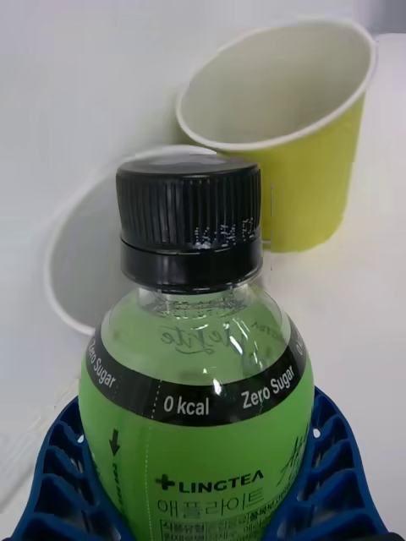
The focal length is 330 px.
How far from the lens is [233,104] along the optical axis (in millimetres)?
441

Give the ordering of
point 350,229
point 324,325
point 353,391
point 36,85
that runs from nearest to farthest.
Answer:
point 36,85 < point 353,391 < point 324,325 < point 350,229

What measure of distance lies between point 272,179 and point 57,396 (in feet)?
1.271

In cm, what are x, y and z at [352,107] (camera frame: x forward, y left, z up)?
(29.6, -13.5, 14.8)

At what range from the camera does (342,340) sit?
0.419m

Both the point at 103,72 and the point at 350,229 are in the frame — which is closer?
the point at 103,72

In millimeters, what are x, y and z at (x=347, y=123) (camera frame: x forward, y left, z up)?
(314, -138, 141)

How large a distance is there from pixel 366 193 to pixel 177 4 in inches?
14.46

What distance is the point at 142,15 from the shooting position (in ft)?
1.072

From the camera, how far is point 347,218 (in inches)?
19.99

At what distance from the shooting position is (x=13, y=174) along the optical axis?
296 millimetres

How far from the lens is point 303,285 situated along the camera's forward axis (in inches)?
18.67

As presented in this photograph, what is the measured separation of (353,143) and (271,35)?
0.564 feet

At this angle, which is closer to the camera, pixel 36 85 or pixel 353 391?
pixel 36 85

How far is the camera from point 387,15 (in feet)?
2.175

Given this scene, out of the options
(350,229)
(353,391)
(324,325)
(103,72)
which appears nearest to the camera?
(103,72)

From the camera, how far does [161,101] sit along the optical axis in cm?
38.2

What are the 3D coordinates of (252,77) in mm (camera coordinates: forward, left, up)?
(427, -65, 252)

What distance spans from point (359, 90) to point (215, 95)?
18.9 centimetres

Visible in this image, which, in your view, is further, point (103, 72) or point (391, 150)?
point (391, 150)

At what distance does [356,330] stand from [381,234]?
0.153 m

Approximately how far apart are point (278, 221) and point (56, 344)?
1.045 feet

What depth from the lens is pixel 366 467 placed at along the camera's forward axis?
34.5 centimetres
